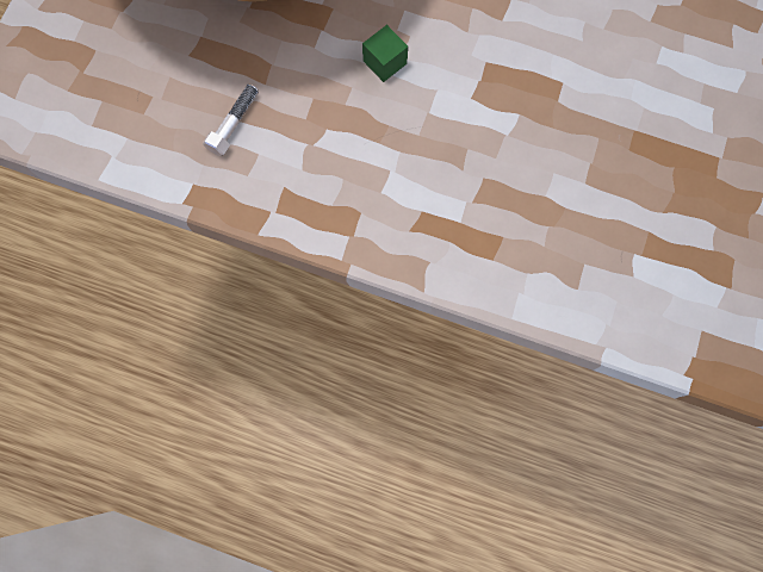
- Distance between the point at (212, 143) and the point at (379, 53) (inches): 5.3
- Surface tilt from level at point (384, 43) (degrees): 0
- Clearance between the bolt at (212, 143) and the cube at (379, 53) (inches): 3.2
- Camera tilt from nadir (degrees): 13
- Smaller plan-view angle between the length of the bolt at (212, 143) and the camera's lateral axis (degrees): 61
